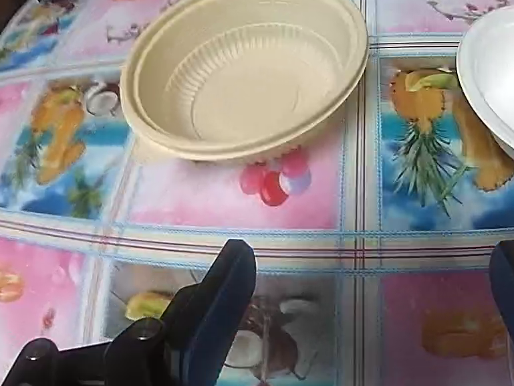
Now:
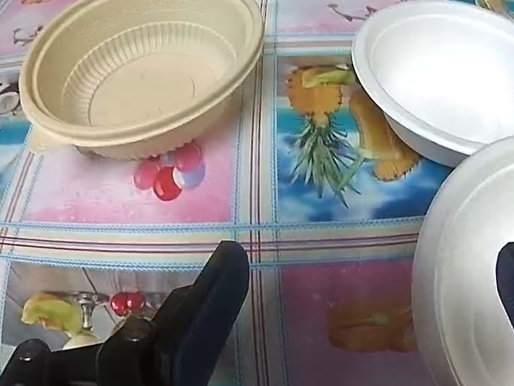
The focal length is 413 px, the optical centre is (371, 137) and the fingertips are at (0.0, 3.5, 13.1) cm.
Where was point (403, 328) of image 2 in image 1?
[493, 336]
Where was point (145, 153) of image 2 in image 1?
[251, 159]
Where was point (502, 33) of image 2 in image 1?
out of view
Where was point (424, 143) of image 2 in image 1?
out of view
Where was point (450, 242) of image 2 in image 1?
out of view
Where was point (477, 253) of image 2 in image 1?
out of view
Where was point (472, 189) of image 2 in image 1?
out of view
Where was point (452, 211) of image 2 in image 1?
out of view
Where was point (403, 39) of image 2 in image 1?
[506, 47]
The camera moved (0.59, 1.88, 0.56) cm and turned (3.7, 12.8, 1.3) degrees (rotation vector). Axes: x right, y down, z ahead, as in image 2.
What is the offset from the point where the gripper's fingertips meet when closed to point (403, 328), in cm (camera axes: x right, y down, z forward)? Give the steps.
Same point in image 1: (493, 336)
Lens distortion: too large to triangulate
Depth by eye ≈ 16.0 cm
Right of the camera ≈ 1.3 cm
Down from the camera ≈ 8.0 cm
From the fingertips = (right, down, depth) - fingertips = (1.3, 8.0, 16.0) - (0.0, 3.5, 13.1) = (1.3, 4.5, 2.9) cm
Between the fingers? no
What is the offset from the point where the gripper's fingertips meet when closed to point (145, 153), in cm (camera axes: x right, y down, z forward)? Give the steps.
Same point in image 1: (251, 159)
Lens distortion: large, but it has little effect on this depth
With the camera's turn undone = (251, 159) rotated by (-3.7, -12.8, -1.3) degrees = (142, 194)
Parallax in y = 194 - 153 = 41 px
Pixels from centre = 194 - 137 = 57 px
Depth = (focal length * move down - pixels from centre * move ahead) / parallax = (413 * 1.88 - 57 * 0.56) / 41 = (776.44 - 31.92) / 41 = 744.52 / 41 = 18.2 cm
Right of the camera ≈ -11.2 cm
Down from the camera ≈ 0.8 cm
From the fingertips = (right, down, depth) - fingertips = (-11.2, 0.8, 18.2) - (0.0, 3.5, 13.1) = (-11.2, -2.7, 5.1) cm
Between the fingers? no
